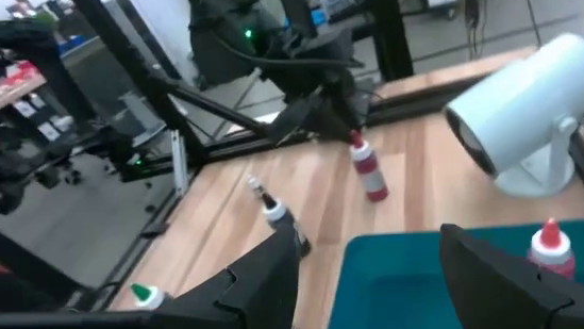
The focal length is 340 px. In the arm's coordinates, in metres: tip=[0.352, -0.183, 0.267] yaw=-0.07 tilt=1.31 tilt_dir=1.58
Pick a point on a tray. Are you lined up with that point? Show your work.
Tray: at (400, 303)
Going straight down, the gripper lands: below the image
Gap right in the image ≈ -0.017 m
Gap up in the image ≈ 0.154 m
Image right, in the arm's axes = (cos(yaw), sin(yaw)) = (cos(-0.07), sin(-0.07)) = (0.998, -0.070)
Image up, in the arm's axes = (-sin(yaw), cos(yaw)) = (0.070, 0.998)
Move = gap right * image right + gap up * image up = -0.017 * (0.998, -0.070) + 0.154 * (0.070, 0.998) = (-0.006, 0.155) m
Goal = tip + move = (0.352, -0.183) + (-0.006, 0.155) = (0.346, -0.028) m
Length of the move = sqrt((-0.006)^2 + 0.155^2) = 0.155 m
Lined up (within 0.02 m)? 0.155 >= 0.02, so no
